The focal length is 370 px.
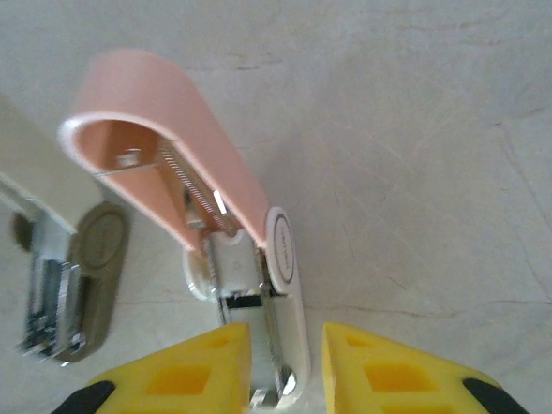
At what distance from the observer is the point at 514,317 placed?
0.107 m

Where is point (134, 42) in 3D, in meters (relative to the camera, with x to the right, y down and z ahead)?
(-0.053, -0.061, 0.135)

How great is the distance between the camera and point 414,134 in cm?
11.2

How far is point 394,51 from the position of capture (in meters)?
0.113

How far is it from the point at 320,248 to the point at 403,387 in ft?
0.179

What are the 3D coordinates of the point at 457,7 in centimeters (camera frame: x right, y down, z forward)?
(5.4, -5.9, 10.8)

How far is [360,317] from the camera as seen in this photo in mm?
119

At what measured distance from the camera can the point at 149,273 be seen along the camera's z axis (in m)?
0.138

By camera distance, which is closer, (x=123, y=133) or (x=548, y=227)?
(x=123, y=133)

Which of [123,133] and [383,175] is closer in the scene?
[123,133]

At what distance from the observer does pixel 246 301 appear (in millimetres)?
108

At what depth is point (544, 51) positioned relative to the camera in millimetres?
103

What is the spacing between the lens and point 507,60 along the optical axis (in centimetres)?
10.5

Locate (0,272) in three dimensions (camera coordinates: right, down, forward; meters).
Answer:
(-0.117, 0.028, 0.155)

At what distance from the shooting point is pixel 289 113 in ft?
0.400

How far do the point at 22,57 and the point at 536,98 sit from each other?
0.609ft

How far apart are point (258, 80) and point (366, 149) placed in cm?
4.3

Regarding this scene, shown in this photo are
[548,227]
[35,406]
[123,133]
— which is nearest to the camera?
[123,133]

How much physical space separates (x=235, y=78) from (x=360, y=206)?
61 millimetres

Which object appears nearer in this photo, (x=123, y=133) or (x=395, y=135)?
(x=123, y=133)

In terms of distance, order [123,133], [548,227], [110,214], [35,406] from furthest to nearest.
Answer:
[35,406]
[110,214]
[548,227]
[123,133]

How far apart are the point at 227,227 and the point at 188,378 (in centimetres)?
4.1
